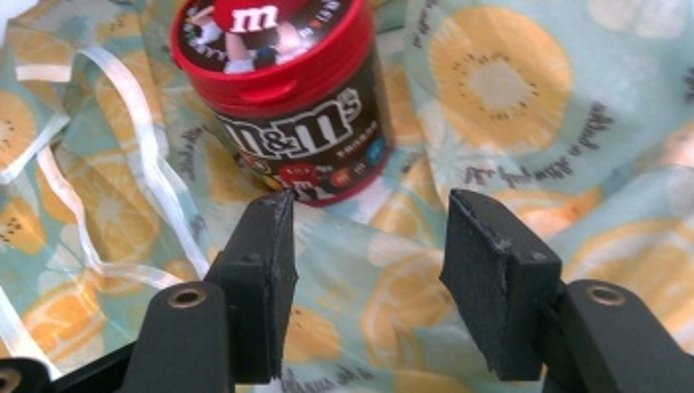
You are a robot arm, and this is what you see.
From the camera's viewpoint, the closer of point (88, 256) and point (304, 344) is point (304, 344).
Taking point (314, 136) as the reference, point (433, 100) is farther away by 2.4 centimetres.
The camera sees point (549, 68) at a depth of 15.1 centimetres.
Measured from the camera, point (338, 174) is 16.6 centimetres away.
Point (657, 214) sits 13.5 centimetres from the camera.
